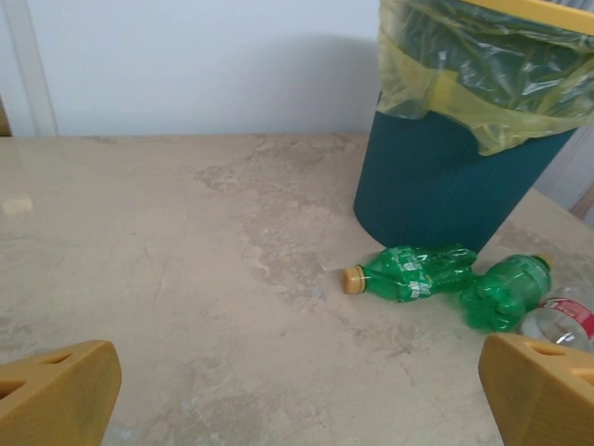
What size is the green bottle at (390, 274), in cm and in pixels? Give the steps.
Physical size ≈ 15.2 cm
Opposite edges: (342, 276), (471, 271)
Apparent size = √((471 − 342)² + (276 − 271)²) = 129 px
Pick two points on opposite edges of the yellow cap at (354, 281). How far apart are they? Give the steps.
Physical size ≈ 3.0 cm
Opposite edges: (354, 266), (354, 293)
Apparent size = 293 − 266 = 27 px
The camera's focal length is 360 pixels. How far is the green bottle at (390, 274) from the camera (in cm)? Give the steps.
Distance from the camera = focal length × physical size / apparent size = 360 × 15.2 / 129 = 42.4 cm
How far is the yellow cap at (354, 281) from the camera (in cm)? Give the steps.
Distance from the camera = focal length × physical size / apparent size = 360 × 3.0 / 27 = 40.0 cm
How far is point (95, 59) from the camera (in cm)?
55.4
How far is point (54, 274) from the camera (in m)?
0.364
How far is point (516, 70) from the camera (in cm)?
30.8
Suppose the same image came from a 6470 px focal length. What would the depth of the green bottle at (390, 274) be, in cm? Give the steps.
Distance from the camera = focal length × physical size / apparent size = 6470 × 15.2 / 129 = 762.4 cm
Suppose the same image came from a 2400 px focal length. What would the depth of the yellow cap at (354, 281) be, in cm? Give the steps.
Distance from the camera = focal length × physical size / apparent size = 2400 × 3.0 / 27 = 266.7 cm
